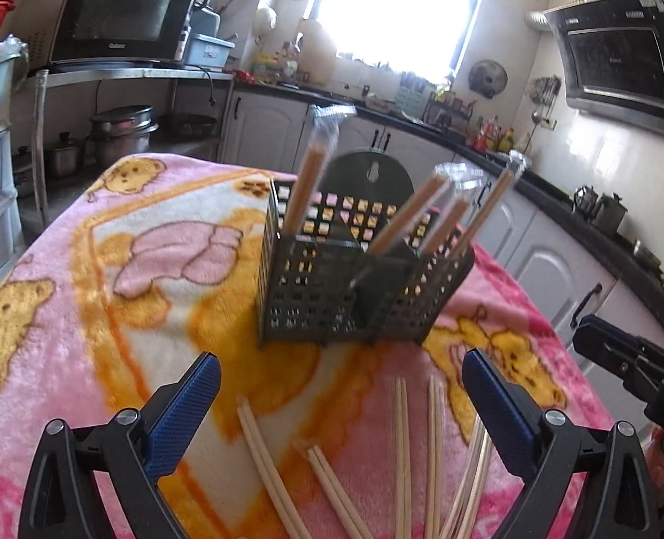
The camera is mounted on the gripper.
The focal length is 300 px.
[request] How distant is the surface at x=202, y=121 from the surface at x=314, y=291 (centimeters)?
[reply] 142.7
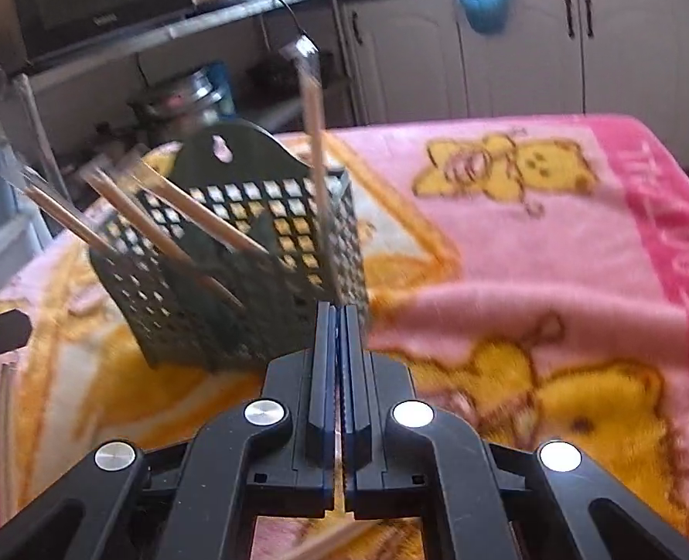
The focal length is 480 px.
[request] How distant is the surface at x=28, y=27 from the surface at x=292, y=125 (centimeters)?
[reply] 100.3
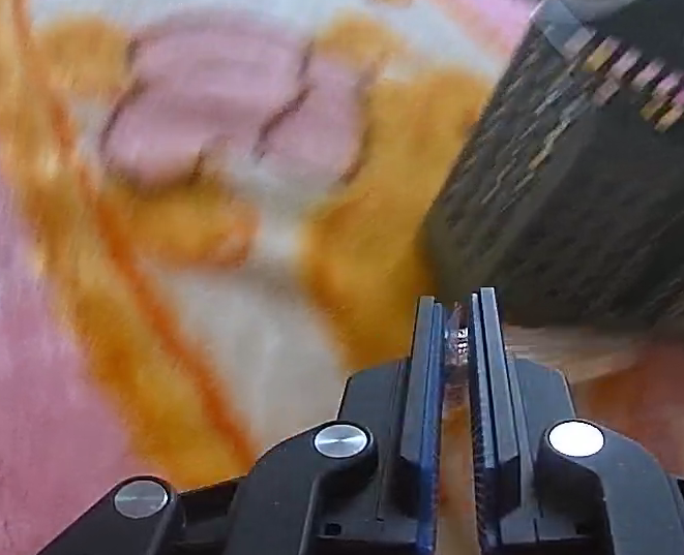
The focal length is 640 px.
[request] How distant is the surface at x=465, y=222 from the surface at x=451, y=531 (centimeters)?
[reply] 12.9
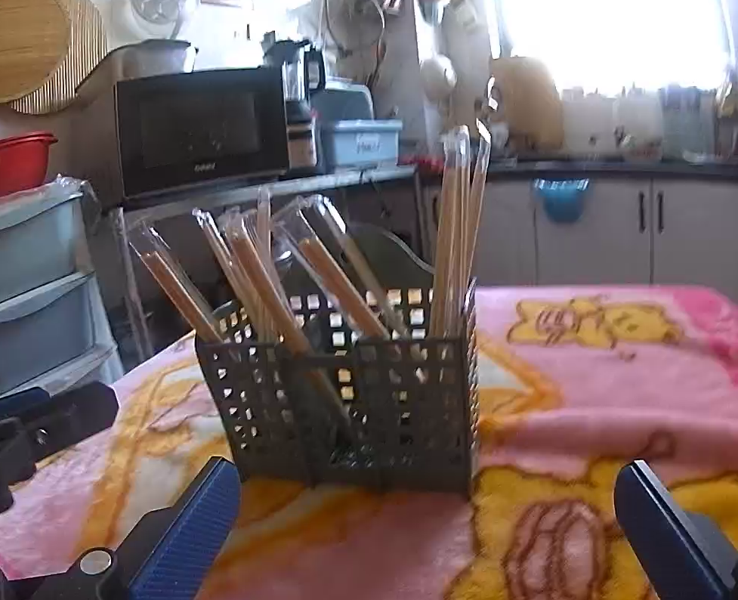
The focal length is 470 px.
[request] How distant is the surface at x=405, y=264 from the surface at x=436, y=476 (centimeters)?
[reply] 14.0
